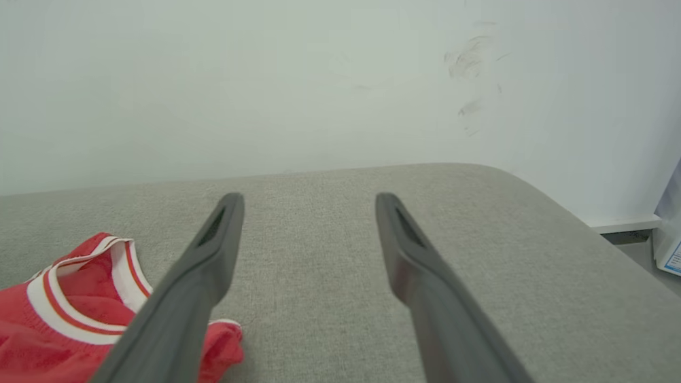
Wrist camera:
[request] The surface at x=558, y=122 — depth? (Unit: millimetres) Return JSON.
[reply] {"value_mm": 685}
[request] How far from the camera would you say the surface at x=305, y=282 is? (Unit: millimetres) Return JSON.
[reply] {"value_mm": 264}
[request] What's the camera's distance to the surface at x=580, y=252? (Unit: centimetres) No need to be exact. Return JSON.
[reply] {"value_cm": 32}
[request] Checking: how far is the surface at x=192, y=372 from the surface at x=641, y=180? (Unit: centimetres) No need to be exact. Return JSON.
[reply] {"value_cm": 103}
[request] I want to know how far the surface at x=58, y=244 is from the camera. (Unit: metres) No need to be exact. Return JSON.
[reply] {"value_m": 0.29}
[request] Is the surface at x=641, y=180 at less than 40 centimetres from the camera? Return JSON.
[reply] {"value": false}
